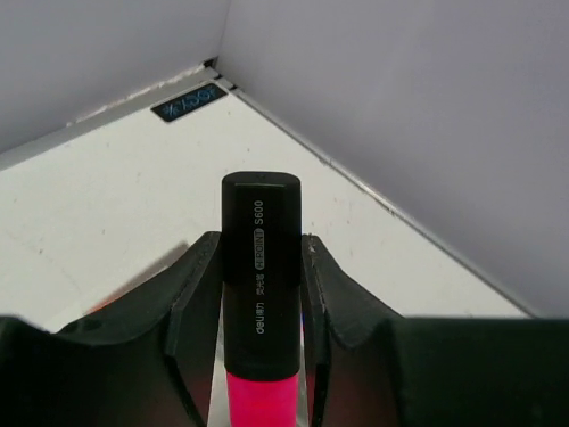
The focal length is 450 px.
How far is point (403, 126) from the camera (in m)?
0.540
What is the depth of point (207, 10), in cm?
58.9
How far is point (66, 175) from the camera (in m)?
0.448
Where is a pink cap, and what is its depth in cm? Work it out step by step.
Position in the image: (262, 407)
Edges: (229, 406), (296, 408)
Size in pixels = sqrt((296 - 229)^2 + (408 - 406)^2) = 67 px
Actual size: about 2.3 cm
Depth = focal length * actual size / size in pixels = 450 * 2.3 / 67 = 15.4 cm
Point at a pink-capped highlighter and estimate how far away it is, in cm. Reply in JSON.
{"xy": [260, 200], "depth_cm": 13.4}
